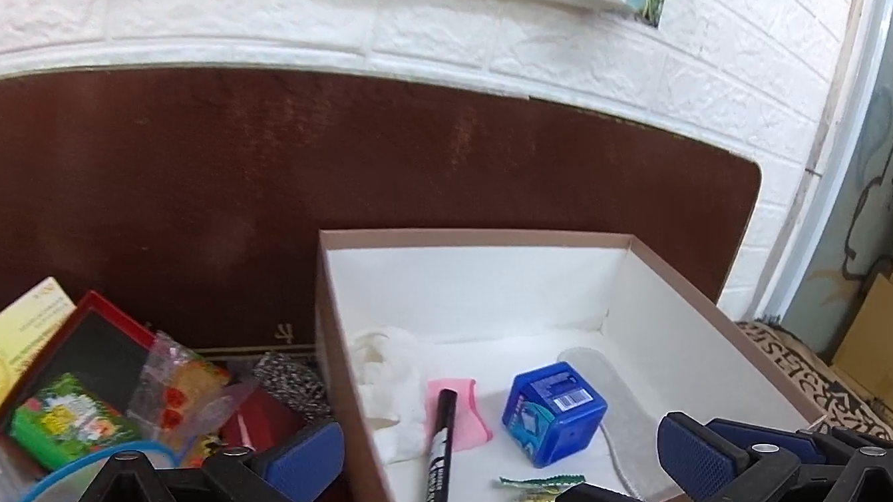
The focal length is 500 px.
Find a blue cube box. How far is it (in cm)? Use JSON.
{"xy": [553, 406], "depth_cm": 34.7}
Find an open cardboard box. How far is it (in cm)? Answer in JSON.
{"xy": [716, 316], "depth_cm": 39.3}
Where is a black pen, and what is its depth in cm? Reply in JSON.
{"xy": [440, 463], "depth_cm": 32.7}
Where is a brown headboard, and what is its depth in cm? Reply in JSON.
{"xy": [217, 183], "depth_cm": 30.1}
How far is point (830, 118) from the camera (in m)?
0.64
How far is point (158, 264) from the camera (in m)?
0.30
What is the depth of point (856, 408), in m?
0.54
